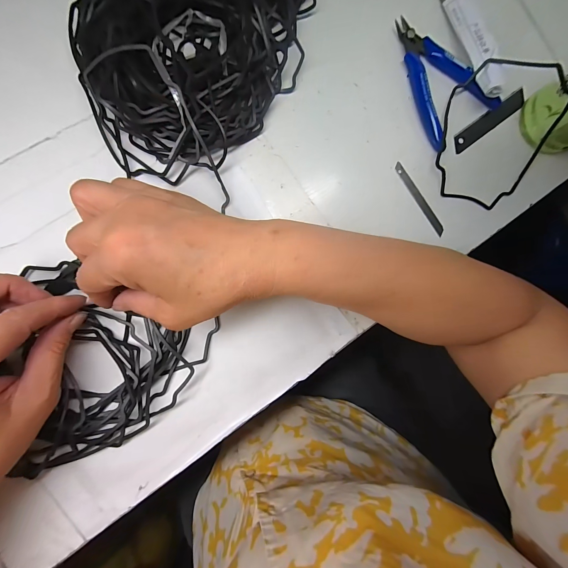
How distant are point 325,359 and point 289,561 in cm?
13.9

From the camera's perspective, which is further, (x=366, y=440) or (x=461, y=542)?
(x=366, y=440)

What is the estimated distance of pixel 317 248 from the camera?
0.17 m

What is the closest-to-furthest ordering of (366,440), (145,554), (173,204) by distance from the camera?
(173,204) → (366,440) → (145,554)

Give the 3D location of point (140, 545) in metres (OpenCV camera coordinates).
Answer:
(-0.291, 0.529, 0.544)

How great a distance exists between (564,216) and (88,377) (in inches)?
37.83

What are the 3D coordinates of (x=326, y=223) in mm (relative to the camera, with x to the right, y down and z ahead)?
(37, -54, 245)

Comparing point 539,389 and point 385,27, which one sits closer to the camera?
point 539,389

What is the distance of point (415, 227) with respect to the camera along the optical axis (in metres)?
0.26

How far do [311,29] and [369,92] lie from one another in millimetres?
76

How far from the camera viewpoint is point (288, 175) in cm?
24.2

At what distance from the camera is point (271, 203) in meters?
0.24

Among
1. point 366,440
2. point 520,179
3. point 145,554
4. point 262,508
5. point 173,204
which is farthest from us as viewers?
point 145,554

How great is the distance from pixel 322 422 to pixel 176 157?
360 mm

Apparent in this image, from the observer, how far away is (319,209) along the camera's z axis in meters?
0.24

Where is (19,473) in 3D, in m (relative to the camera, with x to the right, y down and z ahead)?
(-0.194, 0.138, 0.195)

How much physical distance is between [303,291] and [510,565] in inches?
7.47

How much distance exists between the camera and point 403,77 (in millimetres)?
258

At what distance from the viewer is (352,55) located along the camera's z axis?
0.828 ft

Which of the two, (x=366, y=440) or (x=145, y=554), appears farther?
(x=145, y=554)

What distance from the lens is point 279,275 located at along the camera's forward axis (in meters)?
0.16

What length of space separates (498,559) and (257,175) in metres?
0.30

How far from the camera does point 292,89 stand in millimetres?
244
